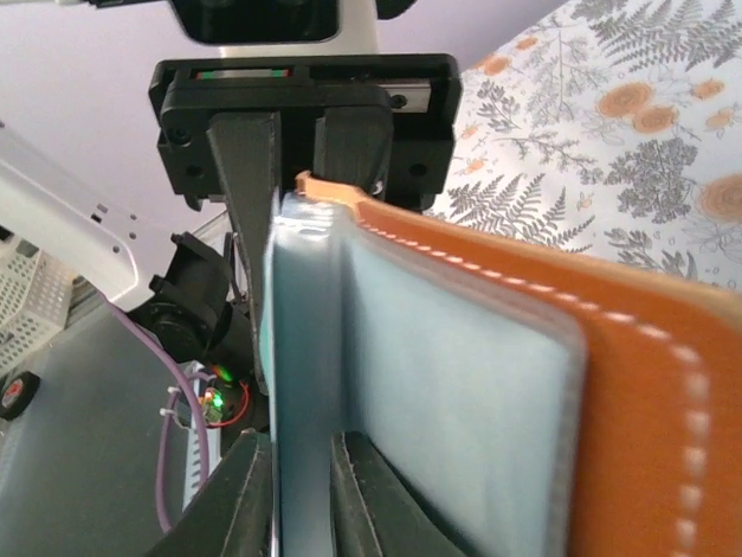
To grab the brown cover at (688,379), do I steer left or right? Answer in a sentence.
In the photo, the brown cover at (688,379) is found to the right of the gripper.
